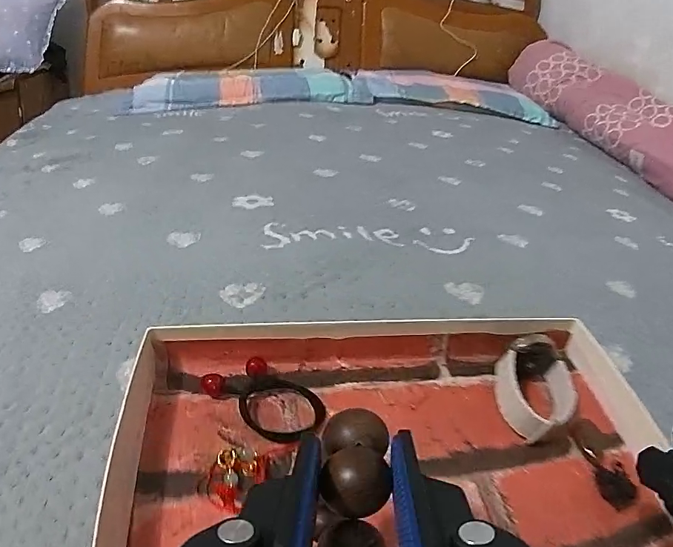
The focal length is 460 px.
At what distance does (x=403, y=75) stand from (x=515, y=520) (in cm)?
142.3

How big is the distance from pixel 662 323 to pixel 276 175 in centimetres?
55.2

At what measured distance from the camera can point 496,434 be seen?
0.888ft

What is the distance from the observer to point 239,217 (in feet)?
1.78

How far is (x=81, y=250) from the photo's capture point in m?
0.46

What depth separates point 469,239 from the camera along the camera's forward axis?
525 millimetres

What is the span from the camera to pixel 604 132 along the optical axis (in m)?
1.07

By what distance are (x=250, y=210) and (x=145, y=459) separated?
369mm

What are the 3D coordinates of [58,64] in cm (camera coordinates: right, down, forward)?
(-103.6, -81.8, 136.2)

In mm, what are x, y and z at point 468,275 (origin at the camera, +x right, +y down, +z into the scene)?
(132, 0, 451)

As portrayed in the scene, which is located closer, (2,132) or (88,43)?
(2,132)

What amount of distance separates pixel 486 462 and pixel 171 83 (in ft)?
4.11

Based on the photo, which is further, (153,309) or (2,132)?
(2,132)

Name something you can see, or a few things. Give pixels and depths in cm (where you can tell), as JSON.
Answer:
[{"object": "wooden headboard", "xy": [310, 24], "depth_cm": 147.2}, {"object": "grey bedspread", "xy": [280, 210], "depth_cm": 56.3}, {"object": "white band", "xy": [531, 399]}, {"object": "shallow tray", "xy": [127, 427], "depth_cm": 22.8}, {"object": "brown wooden bead bracelet", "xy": [352, 482]}]

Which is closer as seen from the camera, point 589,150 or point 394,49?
point 589,150

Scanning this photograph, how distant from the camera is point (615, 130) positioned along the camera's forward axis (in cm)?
102.7

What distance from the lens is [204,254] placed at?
0.46 m

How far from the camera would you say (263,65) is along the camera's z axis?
4.822ft
